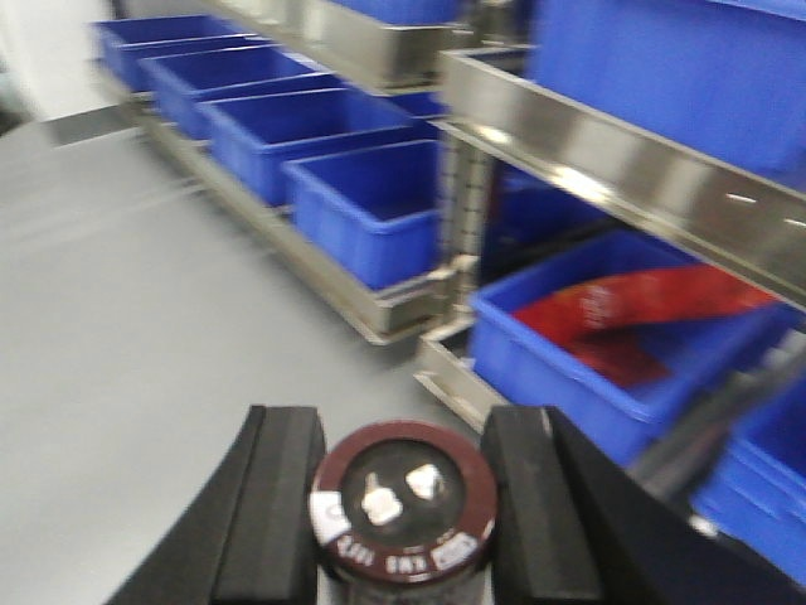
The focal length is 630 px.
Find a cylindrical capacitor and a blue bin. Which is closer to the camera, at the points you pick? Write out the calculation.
Cylindrical capacitor: at (404, 503), depth ≈ 10.8 cm
Blue bin: at (382, 242), depth ≈ 123.4 cm
Comparison: 10.8 < 123.4
Closer: cylindrical capacitor
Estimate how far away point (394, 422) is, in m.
0.119
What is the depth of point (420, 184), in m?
1.653
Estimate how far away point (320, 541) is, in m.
0.100
